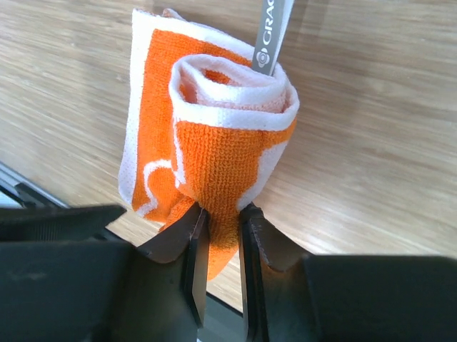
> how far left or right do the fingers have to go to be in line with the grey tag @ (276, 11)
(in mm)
22 mm to the right
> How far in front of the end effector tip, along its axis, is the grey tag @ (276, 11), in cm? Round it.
4 cm
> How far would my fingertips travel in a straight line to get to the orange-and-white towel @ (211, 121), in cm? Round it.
6 cm
